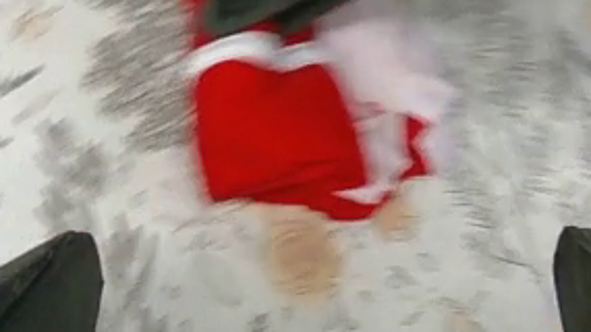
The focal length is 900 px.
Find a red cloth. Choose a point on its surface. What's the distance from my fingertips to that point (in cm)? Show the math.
Where the fingertips would meet: pixel (325, 251), depth ≈ 14.9 cm
Red cloth: pixel (274, 131), depth ≈ 29.0 cm
Ahead = object depth - fingertip depth = 29.0 - 14.9 = 14.1 cm
Right of the fingertips ≈ -1.7 cm
Down from the fingertips ≈ -2.1 cm
Distance = √(ahead² + right² + down²) = √(14.1² + (-1.7)² + (-2.1)²) = 14.4 cm
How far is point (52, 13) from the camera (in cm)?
32.0
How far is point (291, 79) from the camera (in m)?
0.30
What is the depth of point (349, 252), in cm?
32.8
